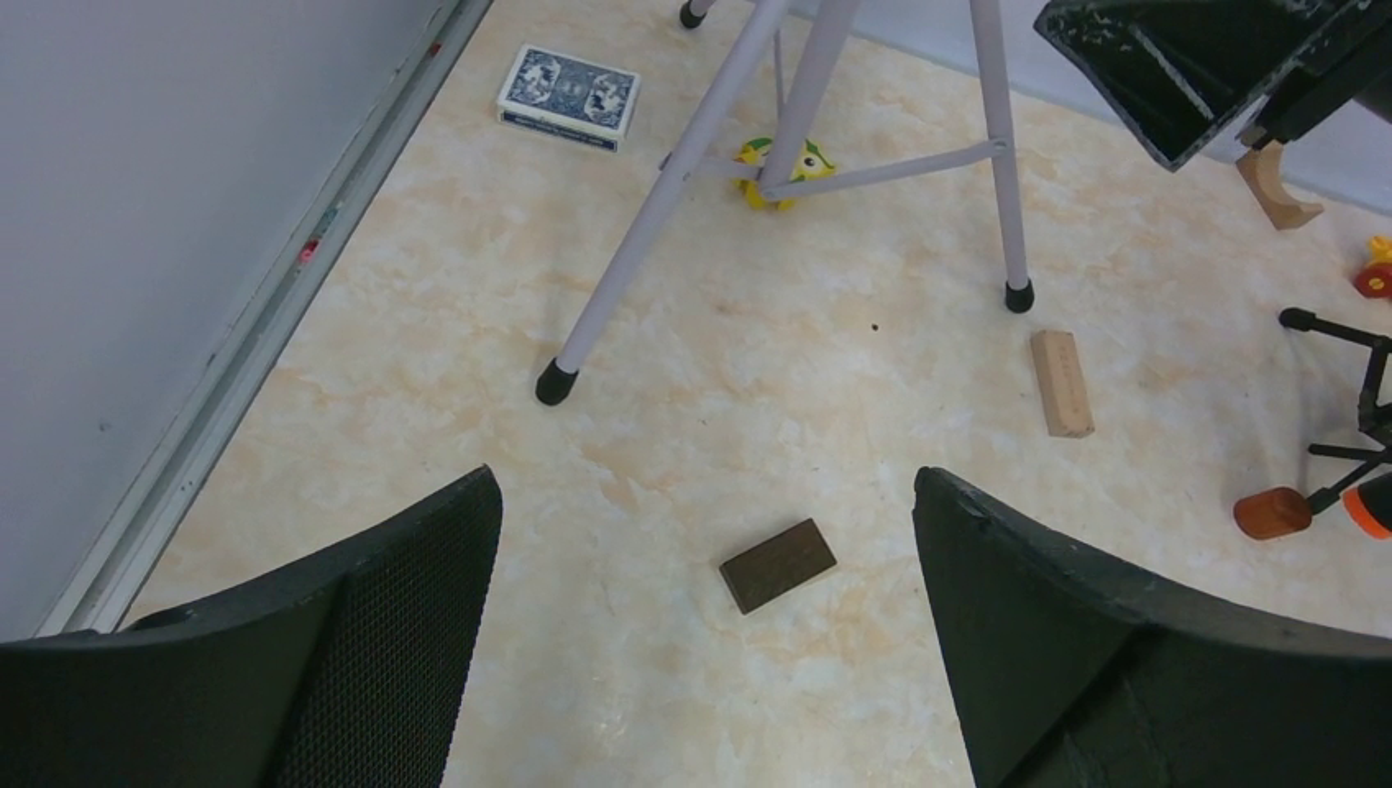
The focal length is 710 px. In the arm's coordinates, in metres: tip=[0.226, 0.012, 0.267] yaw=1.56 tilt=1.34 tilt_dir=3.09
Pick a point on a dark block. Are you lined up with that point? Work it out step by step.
Dark block: at (790, 557)
Going straight down, the gripper lands at: (622, 645)
Offset right in the image ≈ 0.089 m
Offset up in the image ≈ 0.048 m
Image right, in the arm's axes = (cos(yaw), sin(yaw)) = (cos(1.56), sin(1.56)) = (0.011, 1.000)
Image up, in the arm's axes = (-sin(yaw), cos(yaw)) = (-1.000, 0.011)
Move = offset right * image right + offset up * image up = 0.089 * (0.011, 1.000) + 0.048 * (-1.000, 0.011) = (-0.047, 0.090) m
Target = tip + move = (0.226, 0.012) + (-0.047, 0.090) = (0.179, 0.102) m
Distance to move = sqrt((-0.047)^2 + 0.090^2) = 0.102 m
Lined up (within 0.02 m)? 0.102 >= 0.02, so no
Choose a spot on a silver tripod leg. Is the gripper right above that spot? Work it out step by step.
Silver tripod leg: at (750, 45)
Going straight down, the gripper lands at: (622, 645)
Offset right in the image ≈ 0.029 m
Offset up in the image ≈ 0.225 m
Image right, in the arm's axes = (cos(yaw), sin(yaw)) = (cos(1.56), sin(1.56)) = (0.011, 1.000)
Image up, in the arm's axes = (-sin(yaw), cos(yaw)) = (-1.000, 0.011)
Move = offset right * image right + offset up * image up = 0.029 * (0.011, 1.000) + 0.225 * (-1.000, 0.011) = (-0.225, 0.031) m
Target = tip + move = (0.226, 0.012) + (-0.225, 0.031) = (0.001, 0.043) m
Distance to move = sqrt((-0.225)^2 + 0.031^2) = 0.227 m
Lined up (within 0.02 m)? 0.227 >= 0.02, so no
